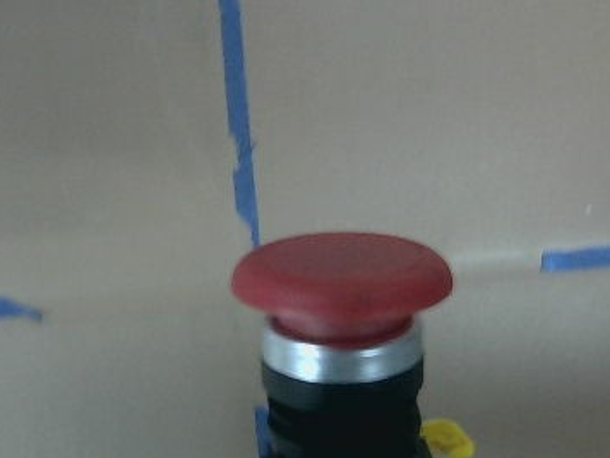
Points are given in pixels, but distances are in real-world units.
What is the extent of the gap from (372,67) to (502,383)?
16.2cm

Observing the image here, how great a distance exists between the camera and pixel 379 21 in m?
0.380

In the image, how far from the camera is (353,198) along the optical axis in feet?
1.243

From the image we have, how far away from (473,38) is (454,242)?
9.7 cm

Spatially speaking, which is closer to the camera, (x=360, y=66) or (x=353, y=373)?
(x=353, y=373)

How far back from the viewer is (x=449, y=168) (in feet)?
1.248

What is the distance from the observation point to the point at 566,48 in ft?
1.256

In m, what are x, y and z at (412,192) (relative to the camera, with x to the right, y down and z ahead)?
(0.051, -0.017, 0.380)

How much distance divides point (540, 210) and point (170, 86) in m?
0.185

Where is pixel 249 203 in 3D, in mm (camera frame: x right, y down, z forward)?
(-27, -12, 377)

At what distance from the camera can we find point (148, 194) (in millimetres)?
376

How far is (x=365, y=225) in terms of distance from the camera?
14.91 inches

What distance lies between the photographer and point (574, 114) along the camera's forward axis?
0.382 meters

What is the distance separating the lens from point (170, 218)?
0.376m

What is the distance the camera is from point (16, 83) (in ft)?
1.230

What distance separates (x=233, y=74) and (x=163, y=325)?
4.86 inches

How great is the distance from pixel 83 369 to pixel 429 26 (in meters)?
0.231

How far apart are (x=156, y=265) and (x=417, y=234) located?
12.5 centimetres

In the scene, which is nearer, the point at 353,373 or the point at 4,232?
the point at 353,373

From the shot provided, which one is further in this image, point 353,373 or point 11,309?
point 11,309

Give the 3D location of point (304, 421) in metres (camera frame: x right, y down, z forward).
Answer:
(0.000, 0.034, 0.138)
